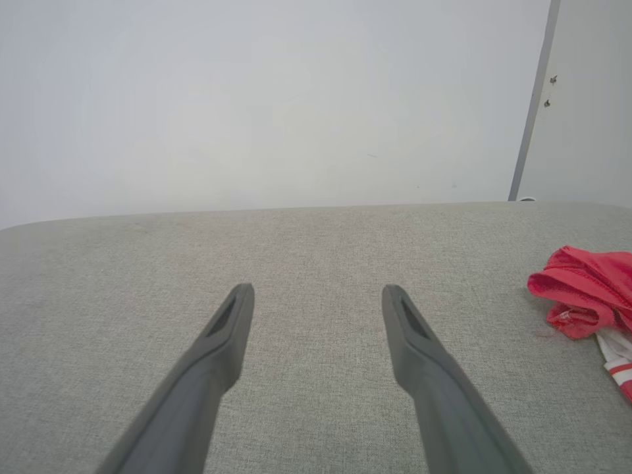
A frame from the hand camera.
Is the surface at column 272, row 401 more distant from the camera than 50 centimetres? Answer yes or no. No
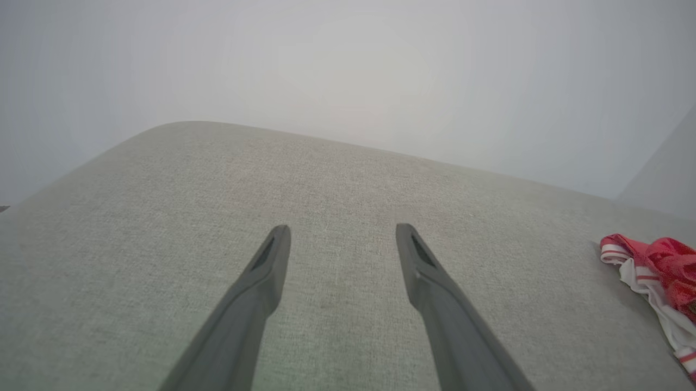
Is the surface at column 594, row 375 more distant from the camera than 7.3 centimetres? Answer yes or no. Yes
